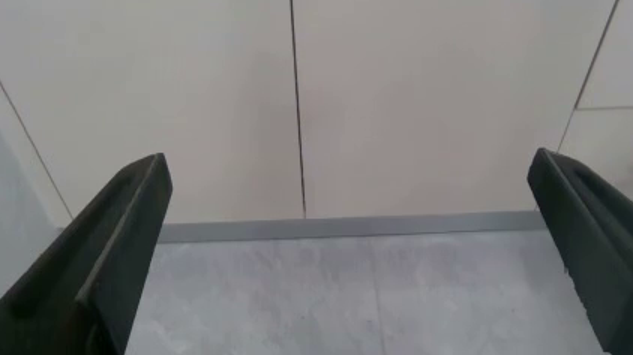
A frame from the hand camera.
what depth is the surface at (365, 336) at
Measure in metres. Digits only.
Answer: 0.827
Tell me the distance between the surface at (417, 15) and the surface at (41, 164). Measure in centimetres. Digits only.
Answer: 60.4
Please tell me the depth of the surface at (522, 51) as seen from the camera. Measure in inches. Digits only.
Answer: 25.9
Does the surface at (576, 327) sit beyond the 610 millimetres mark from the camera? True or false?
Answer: true
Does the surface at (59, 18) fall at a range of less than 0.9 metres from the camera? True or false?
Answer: true
